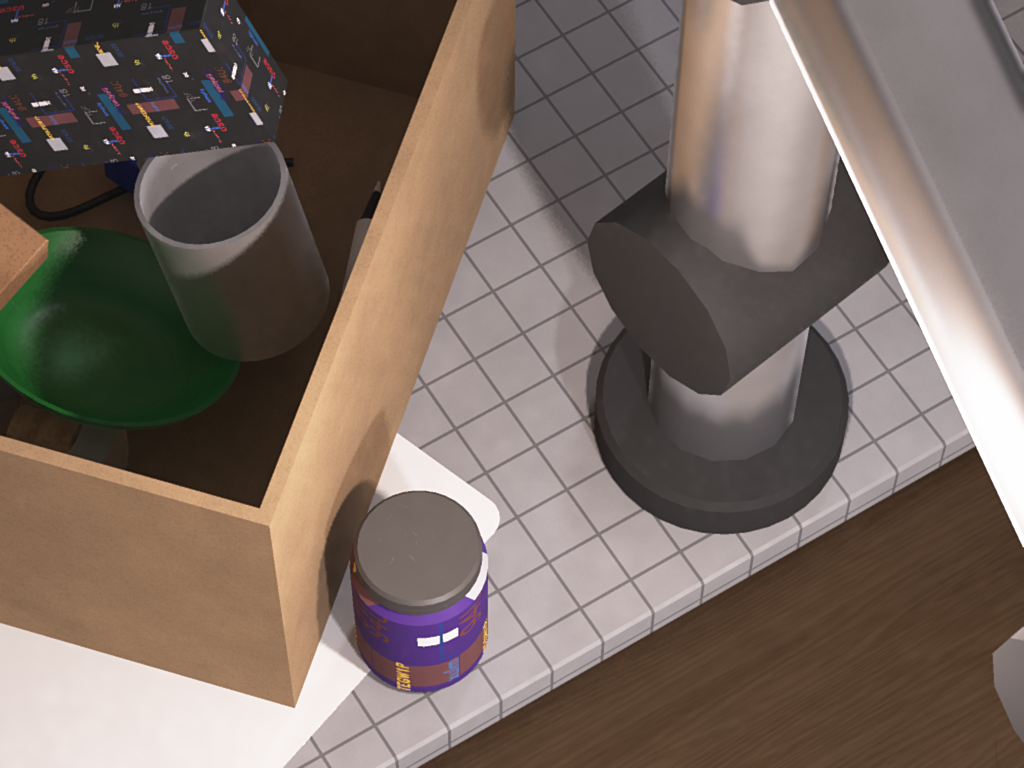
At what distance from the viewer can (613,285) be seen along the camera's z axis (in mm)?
1622

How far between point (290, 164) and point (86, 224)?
124 mm

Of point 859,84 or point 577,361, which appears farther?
point 577,361

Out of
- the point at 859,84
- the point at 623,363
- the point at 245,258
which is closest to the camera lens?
the point at 859,84

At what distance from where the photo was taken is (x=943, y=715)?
266.5cm

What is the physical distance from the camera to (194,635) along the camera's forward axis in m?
1.651

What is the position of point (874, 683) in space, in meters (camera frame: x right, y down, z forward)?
(0.307, 0.254, 2.678)

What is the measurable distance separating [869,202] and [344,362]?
14.77 inches

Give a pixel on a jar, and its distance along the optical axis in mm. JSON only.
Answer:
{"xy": [420, 591], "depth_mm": 1608}

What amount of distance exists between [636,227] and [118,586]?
0.326 metres

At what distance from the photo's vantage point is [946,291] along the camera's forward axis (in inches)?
49.63

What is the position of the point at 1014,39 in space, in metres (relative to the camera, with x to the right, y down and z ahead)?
(0.304, -0.208, 1.911)

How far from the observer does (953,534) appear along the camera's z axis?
274.7 cm

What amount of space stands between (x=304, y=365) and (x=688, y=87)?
0.412 meters

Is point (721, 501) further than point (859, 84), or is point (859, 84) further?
point (721, 501)

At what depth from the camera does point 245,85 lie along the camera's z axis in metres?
1.623

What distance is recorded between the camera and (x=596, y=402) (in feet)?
5.752

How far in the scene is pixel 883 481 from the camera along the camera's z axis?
176.8cm
